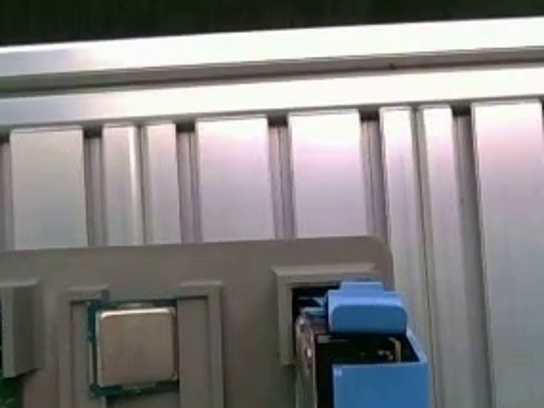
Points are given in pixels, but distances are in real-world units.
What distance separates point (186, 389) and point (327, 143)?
0.386 ft

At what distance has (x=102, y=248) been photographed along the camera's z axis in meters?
0.315

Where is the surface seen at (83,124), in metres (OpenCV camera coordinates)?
(-0.080, -0.034, 0.328)

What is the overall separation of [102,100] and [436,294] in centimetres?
16.4

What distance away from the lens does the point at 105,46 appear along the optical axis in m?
0.329

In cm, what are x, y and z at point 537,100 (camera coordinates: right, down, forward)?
(11.6, -4.5, 32.4)

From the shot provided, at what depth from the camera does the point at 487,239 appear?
31.8 centimetres

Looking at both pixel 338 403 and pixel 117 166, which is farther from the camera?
pixel 117 166

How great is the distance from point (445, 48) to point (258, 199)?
0.103m

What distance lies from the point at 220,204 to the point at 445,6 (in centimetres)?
94.1

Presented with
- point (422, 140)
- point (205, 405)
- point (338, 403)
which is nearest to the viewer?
point (338, 403)

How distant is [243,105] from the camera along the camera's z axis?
32.5 cm

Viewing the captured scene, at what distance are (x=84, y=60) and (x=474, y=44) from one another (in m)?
0.167

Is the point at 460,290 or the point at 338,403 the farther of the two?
the point at 460,290

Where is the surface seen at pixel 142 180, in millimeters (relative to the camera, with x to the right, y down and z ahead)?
(-55, -10, 325)

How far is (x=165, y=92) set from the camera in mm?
327

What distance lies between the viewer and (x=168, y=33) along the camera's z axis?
1.171 meters

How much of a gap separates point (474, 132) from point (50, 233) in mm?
185

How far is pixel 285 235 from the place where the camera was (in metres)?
0.323

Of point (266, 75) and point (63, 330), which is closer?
point (63, 330)

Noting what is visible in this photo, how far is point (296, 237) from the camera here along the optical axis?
12.60 inches

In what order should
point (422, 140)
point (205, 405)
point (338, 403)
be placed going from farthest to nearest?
point (422, 140) > point (205, 405) > point (338, 403)

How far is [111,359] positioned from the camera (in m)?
0.299
